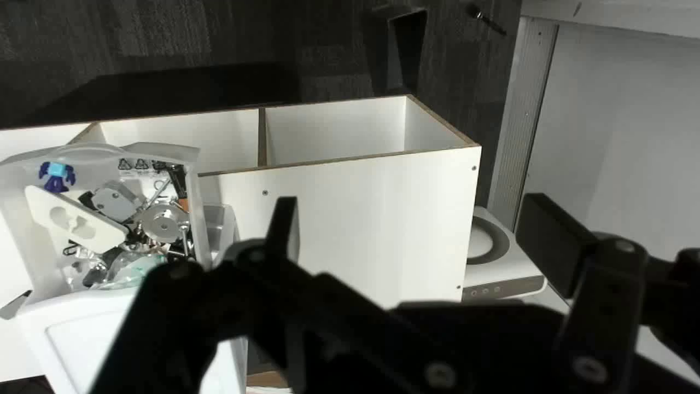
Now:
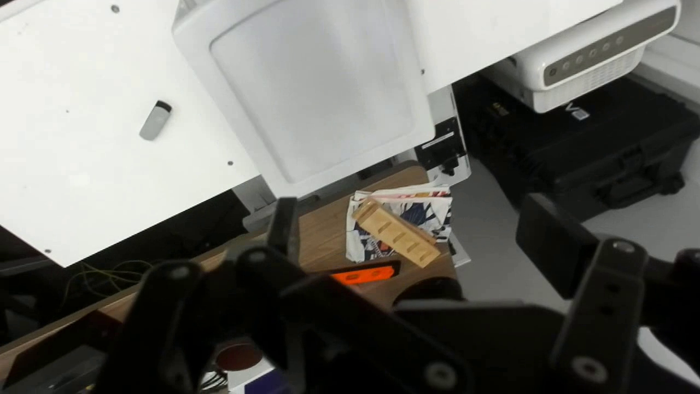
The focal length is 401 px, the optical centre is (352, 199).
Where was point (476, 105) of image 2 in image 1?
hidden
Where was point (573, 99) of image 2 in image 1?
hidden
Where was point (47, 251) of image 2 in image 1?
out of view
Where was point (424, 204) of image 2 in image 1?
out of view
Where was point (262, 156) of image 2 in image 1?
out of view
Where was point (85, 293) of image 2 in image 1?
out of view
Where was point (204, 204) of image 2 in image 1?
hidden
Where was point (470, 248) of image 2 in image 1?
out of view
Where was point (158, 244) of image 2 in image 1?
hidden
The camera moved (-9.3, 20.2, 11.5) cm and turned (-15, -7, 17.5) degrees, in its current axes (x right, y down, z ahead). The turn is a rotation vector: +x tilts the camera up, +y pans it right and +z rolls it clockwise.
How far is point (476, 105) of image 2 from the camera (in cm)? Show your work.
Match in image 1: hidden, so can't triangulate
Estimated depth ~ 131.9 cm
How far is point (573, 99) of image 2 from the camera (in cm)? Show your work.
Match in image 1: hidden, so can't triangulate
Estimated depth ~ 119.2 cm
